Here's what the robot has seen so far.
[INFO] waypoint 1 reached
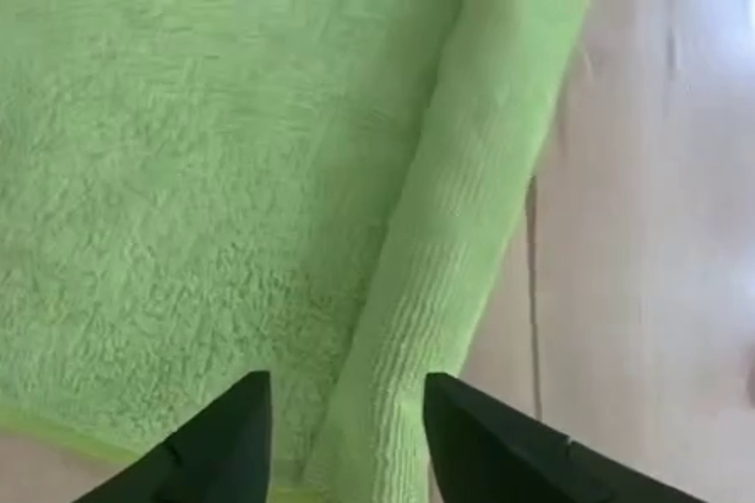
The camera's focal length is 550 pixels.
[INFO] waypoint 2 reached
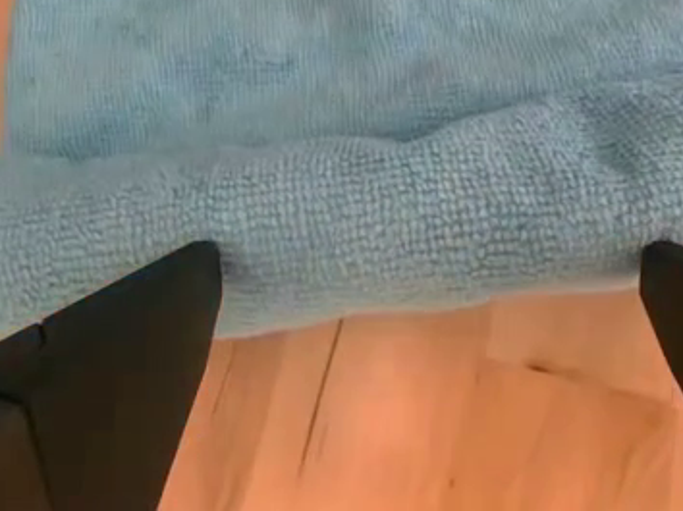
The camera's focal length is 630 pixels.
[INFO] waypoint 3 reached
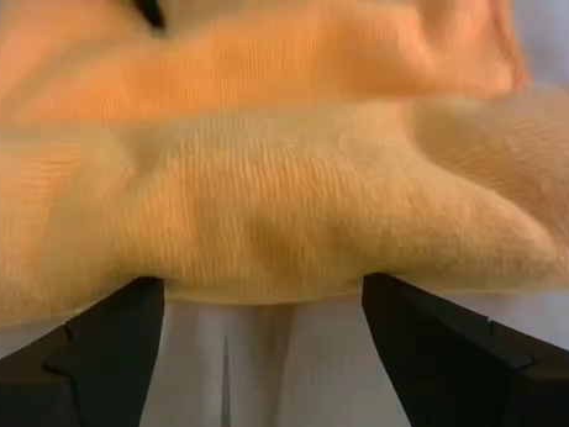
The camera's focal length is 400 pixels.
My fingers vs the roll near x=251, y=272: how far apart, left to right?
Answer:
0.7 centimetres to the left
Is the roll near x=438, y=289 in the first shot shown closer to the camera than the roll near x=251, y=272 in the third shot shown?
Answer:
no
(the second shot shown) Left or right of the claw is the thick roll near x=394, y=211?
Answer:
left
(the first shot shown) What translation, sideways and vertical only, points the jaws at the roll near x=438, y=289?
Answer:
2.7 centimetres to the right, 0.2 centimetres up
